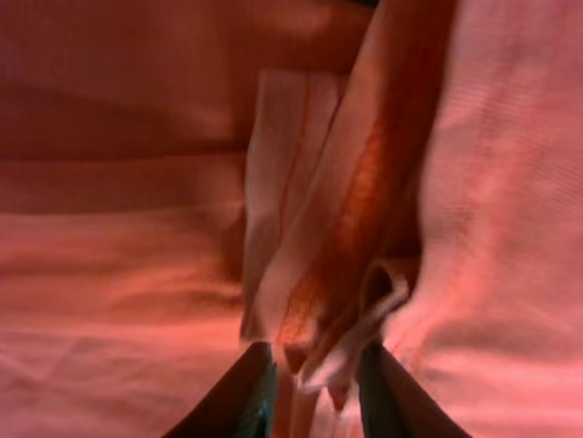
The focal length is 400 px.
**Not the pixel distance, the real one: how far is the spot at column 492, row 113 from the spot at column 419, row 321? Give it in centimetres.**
around 4.7 cm

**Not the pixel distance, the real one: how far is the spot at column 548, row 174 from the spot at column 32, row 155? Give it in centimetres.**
around 10.4 cm

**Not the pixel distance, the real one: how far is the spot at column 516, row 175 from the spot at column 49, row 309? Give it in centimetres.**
around 11.6 cm

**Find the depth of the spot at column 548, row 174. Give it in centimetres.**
around 7.0 cm

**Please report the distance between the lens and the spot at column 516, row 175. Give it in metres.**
around 0.071 m

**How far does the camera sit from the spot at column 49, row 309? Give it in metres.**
around 0.107 m

